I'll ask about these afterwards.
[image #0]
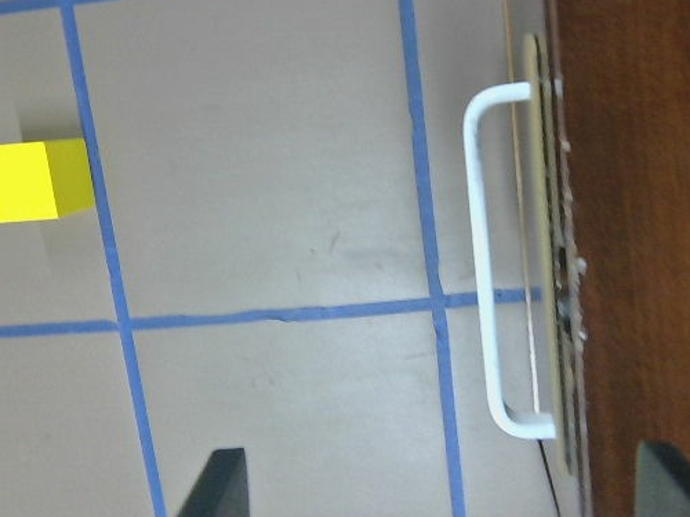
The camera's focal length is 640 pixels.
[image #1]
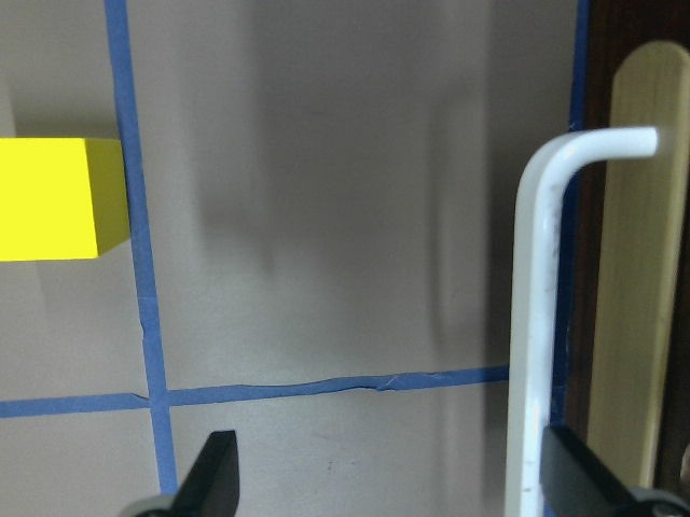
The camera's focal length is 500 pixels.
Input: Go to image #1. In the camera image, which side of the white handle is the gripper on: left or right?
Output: Left
